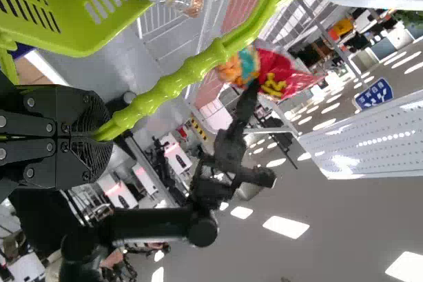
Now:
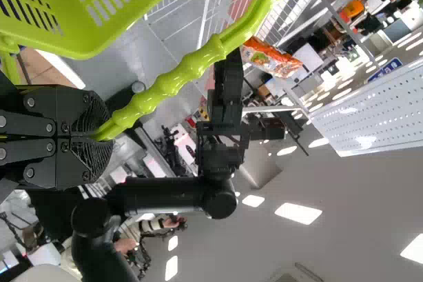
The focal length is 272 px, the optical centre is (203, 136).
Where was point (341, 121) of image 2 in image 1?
[329, 146]
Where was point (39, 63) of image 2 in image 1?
[30, 72]
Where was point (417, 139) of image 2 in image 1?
[400, 169]
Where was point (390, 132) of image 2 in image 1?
[377, 161]
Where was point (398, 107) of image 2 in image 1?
[384, 139]
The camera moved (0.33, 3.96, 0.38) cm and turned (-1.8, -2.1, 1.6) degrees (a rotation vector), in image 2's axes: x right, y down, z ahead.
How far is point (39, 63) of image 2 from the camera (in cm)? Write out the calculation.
Same point in image 1: (30, 72)
Lens distortion: small
Corrected for the turn = (30, 72) rotated by (1.8, 2.1, -1.6) degrees = (41, 69)
Parallax in y = 69 - 63 = 6 px, too small to triangulate
Depth by eye ~ 160.5 cm
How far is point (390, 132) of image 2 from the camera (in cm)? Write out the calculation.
Same point in image 1: (377, 161)
Lens distortion: small
Corrected for the turn = (377, 161) rotated by (1.8, 2.1, -1.6) degrees = (392, 148)
Parallax in y = 148 - 132 = 16 px
Pixels from centre = 148 - 136 = 12 px
Depth = (focal length * move down - pixels from centre * move ahead) / parallax = (272 * 3.96 - 12 * 0.38) / 16 = (1077.12 - 4.56) / 16 = 1072.56 / 16 = 67.0 cm
